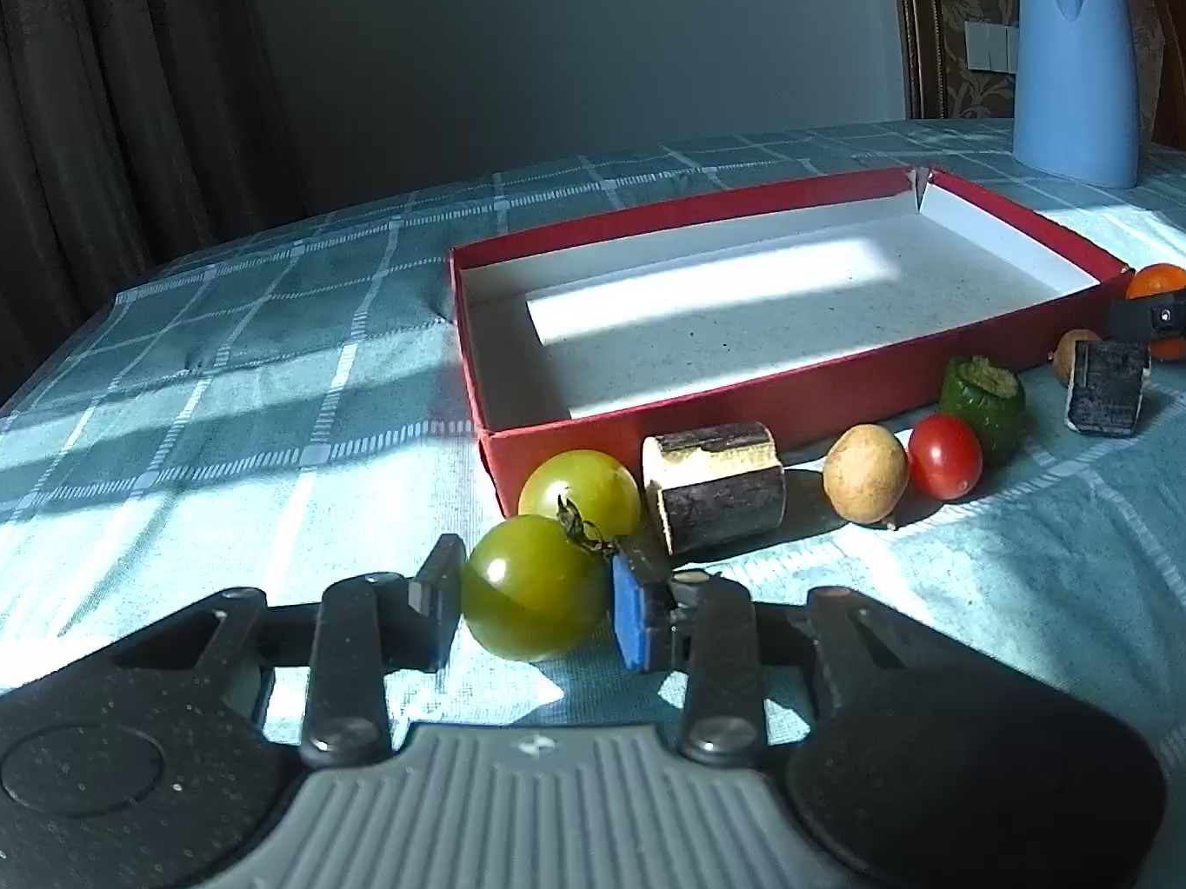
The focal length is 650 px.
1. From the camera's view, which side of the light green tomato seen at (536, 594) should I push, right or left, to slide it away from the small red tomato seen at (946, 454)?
Right
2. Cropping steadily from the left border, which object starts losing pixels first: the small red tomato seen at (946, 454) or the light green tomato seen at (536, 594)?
The light green tomato
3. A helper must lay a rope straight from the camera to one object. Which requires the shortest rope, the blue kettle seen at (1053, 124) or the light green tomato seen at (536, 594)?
The light green tomato
